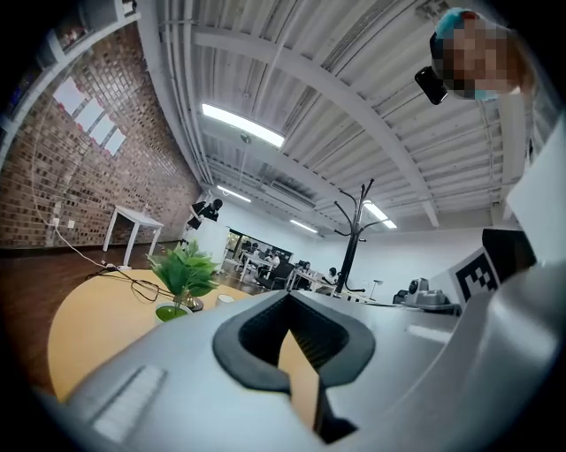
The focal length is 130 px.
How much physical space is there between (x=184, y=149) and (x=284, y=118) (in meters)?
2.545

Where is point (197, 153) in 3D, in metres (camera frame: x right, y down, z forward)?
(-2.184, -1.714, 2.659)

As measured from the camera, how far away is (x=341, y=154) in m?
2.159

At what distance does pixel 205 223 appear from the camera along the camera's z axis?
1.497ft

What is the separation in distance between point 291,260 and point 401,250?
359.0 cm

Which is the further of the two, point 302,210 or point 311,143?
point 302,210

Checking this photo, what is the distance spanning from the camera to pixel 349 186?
297.9cm

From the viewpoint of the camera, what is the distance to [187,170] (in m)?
3.196

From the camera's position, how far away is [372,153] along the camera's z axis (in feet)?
6.105

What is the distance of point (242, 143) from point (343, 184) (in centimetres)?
237.3

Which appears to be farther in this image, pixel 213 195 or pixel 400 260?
pixel 213 195

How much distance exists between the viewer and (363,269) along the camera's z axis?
3.757 meters

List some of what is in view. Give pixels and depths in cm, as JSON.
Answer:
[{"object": "plant", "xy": [183, 275], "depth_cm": 25.4}]

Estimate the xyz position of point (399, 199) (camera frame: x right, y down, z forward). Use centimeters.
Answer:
(258.9, -58.6, 259.9)

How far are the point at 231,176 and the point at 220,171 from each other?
13.98 inches

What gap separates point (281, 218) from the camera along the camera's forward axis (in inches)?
190.85

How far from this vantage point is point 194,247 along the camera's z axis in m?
0.314

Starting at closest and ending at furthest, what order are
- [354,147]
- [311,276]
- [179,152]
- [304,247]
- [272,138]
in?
[272,138] < [354,147] < [179,152] < [311,276] < [304,247]
